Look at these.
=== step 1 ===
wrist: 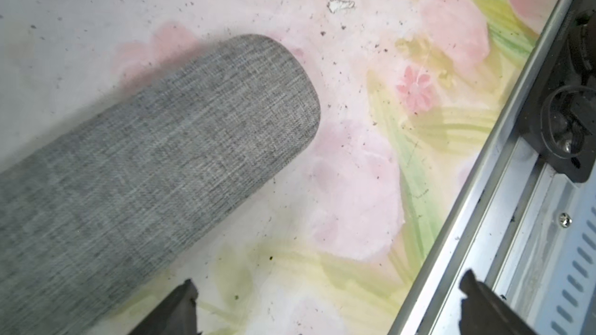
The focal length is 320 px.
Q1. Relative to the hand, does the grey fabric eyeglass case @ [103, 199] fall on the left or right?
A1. Left, that's it.

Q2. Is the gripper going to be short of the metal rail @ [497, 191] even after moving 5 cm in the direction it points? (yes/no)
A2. Yes.

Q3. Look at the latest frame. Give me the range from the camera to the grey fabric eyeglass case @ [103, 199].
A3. The camera is 11.3 cm from the grey fabric eyeglass case @ [103, 199].

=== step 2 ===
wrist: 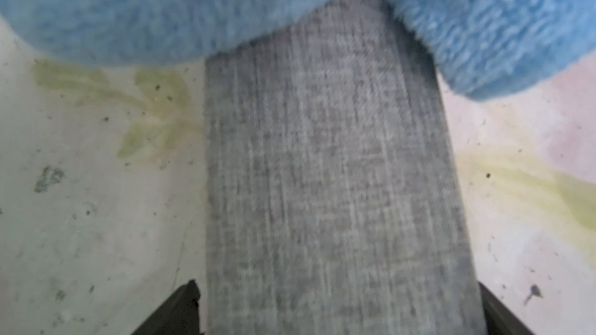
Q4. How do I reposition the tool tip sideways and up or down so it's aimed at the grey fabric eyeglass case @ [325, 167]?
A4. Move the gripper 0.1 cm to the left and 5.0 cm up.

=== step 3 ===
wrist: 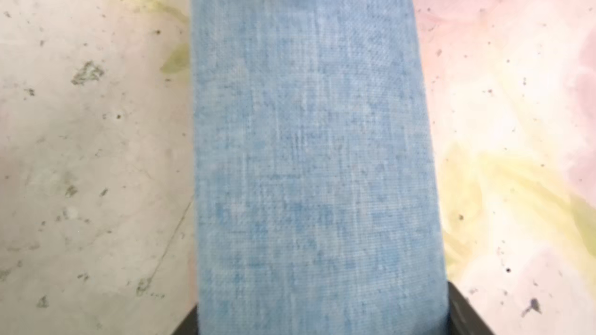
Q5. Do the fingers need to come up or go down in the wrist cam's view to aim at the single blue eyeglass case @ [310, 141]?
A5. Camera frame says up.

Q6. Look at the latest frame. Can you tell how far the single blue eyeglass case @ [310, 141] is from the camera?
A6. I'd estimate 7.2 cm.

